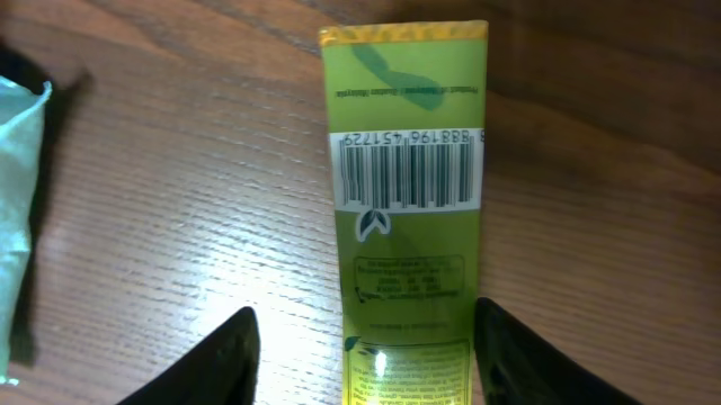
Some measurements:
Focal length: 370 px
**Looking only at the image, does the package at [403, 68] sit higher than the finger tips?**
Yes

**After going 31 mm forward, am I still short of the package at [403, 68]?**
No

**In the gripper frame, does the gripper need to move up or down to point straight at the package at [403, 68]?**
Up

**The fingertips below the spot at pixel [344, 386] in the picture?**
No

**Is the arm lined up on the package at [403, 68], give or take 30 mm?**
No

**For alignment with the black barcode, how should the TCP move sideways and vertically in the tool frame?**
11 mm right, then 42 mm up

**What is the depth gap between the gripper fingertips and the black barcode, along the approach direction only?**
6 mm

